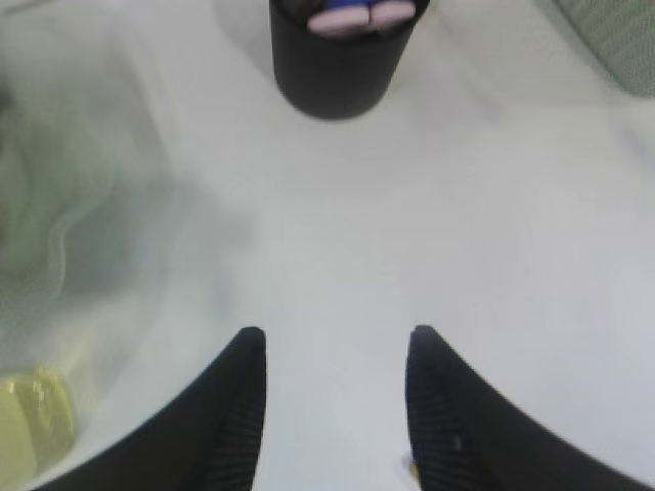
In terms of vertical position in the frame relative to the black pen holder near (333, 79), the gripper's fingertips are further down.
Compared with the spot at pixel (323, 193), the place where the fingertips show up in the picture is lower.
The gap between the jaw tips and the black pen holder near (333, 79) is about 19.3 centimeters.
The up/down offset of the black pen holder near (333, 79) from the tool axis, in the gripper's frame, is 5.0 centimeters up.
